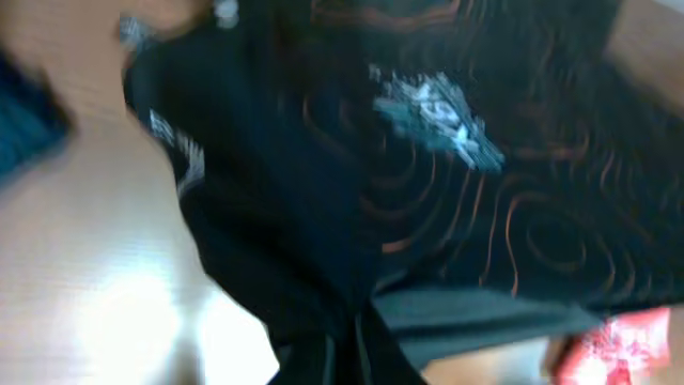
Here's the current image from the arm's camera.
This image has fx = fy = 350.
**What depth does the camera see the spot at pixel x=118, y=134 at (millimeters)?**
Its depth is about 340 millimeters.

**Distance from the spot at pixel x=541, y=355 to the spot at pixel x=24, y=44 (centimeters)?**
Estimated: 80.7 centimeters.

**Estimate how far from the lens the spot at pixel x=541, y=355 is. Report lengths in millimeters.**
That's 599 millimeters.

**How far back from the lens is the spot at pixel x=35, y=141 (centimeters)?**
29.8 centimeters or so.

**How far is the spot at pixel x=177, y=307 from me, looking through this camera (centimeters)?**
It's about 38.1 centimeters away.

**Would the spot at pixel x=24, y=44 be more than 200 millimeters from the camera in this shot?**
yes

